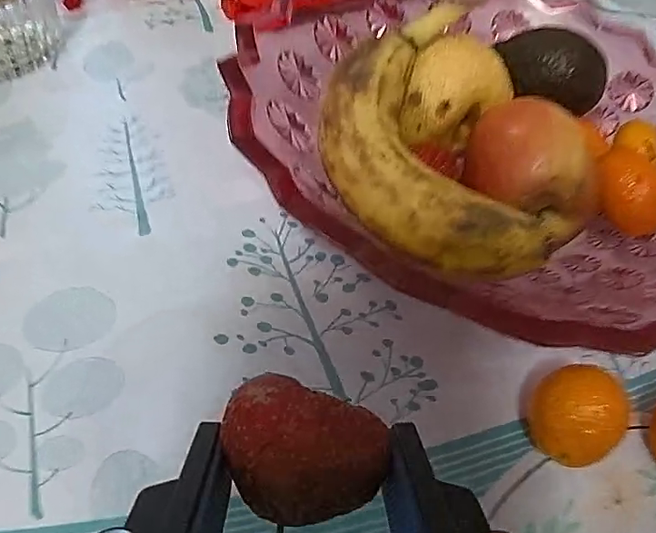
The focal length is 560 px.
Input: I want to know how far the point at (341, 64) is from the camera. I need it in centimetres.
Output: 23.5
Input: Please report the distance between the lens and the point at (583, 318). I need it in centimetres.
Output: 18.1
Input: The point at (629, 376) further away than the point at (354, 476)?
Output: yes
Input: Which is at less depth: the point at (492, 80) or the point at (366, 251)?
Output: point at (366, 251)
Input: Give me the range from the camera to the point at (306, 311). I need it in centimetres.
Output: 23.9
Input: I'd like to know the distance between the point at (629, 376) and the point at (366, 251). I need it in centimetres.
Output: 15.0
